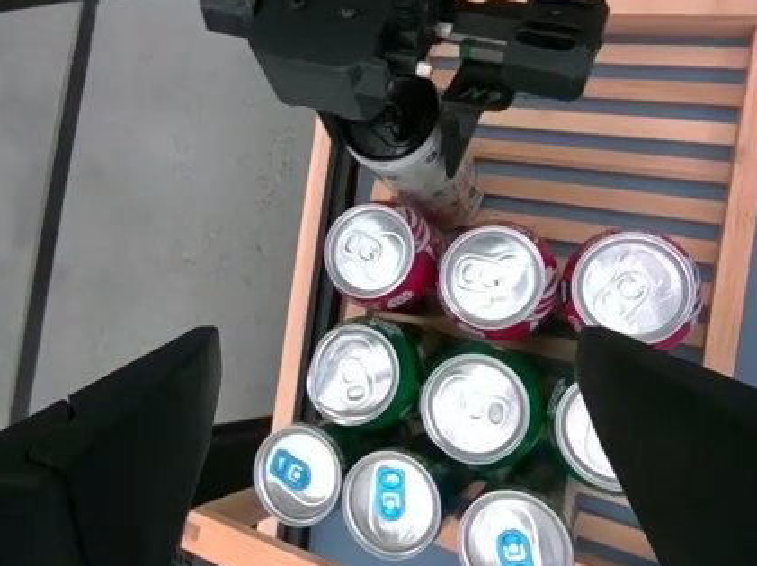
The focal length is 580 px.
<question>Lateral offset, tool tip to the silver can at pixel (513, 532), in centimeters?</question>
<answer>Right 6.6 centimeters.</answer>
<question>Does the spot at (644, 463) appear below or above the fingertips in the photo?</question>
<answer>Below.</answer>
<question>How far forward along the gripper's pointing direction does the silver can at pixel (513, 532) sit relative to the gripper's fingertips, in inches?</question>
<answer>4.2 inches.</answer>
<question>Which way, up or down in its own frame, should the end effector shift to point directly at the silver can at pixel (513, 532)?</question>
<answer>Down.</answer>
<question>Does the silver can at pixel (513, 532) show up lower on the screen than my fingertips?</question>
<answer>Yes.</answer>
